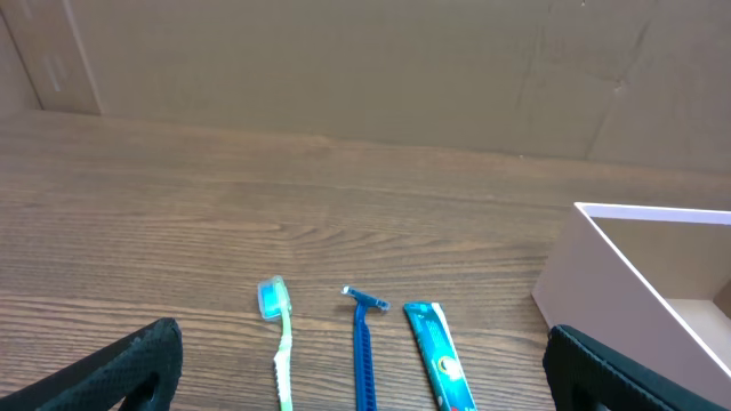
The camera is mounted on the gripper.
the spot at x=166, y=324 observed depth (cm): 8.9
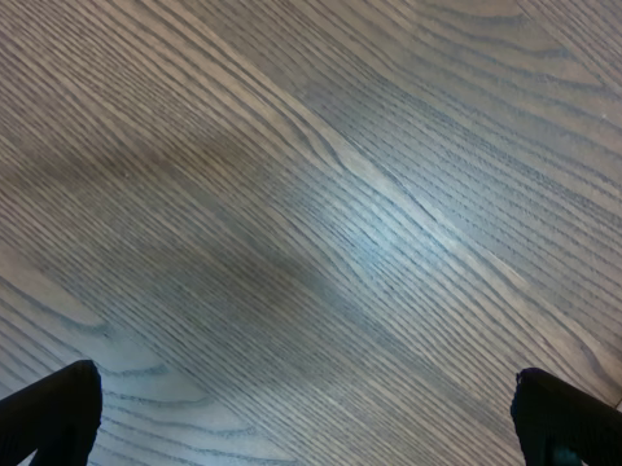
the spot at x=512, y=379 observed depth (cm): 24.6
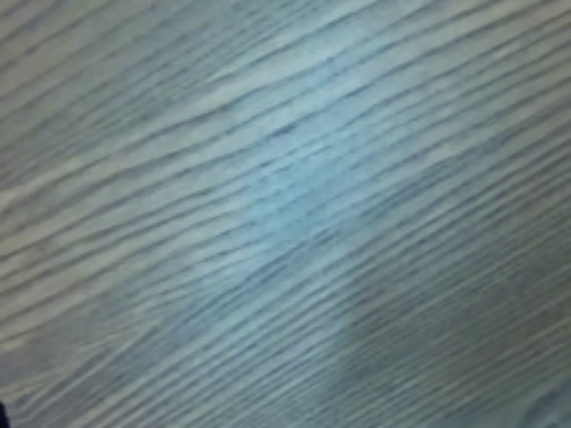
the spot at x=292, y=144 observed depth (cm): 30.9
